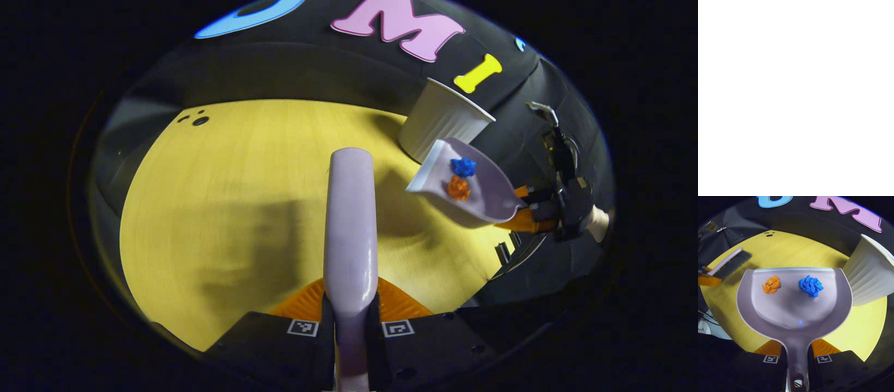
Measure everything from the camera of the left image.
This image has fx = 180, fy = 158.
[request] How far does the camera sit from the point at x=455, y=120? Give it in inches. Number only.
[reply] 11.9
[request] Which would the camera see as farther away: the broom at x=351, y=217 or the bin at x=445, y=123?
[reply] bin
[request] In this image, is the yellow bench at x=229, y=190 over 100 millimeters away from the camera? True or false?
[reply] true
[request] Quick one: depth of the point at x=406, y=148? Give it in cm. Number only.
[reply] 45.4
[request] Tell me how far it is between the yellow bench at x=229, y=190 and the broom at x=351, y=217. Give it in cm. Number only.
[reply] 25.0
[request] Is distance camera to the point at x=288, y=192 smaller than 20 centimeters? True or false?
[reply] false
